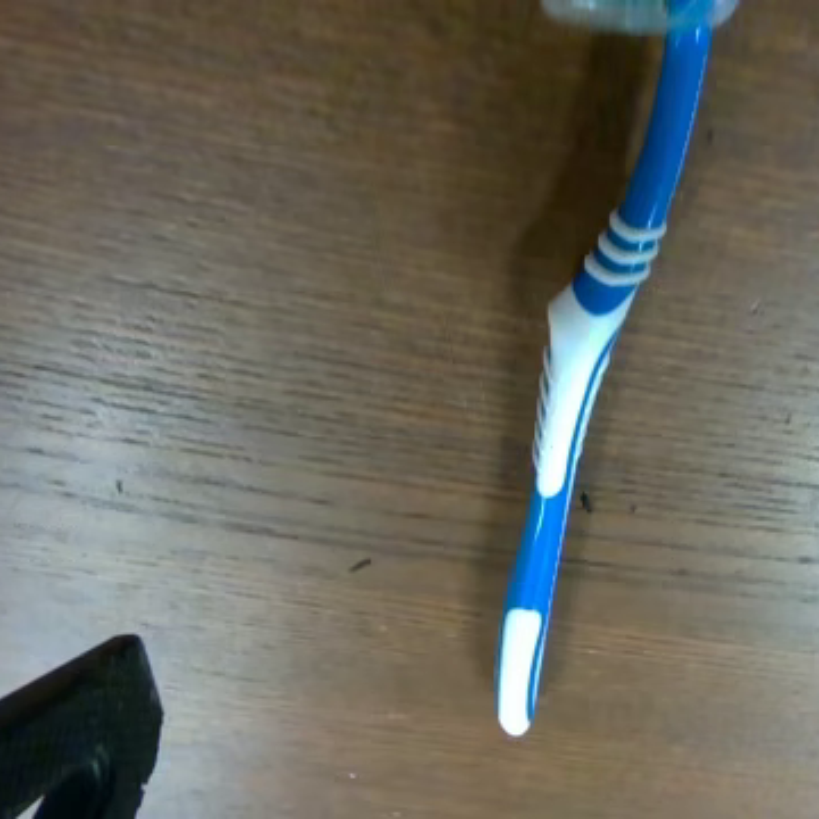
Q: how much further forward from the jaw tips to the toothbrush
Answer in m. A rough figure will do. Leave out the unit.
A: 0.03
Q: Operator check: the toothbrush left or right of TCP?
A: right
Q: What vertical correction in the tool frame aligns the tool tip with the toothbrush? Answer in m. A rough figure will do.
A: 0.04 up
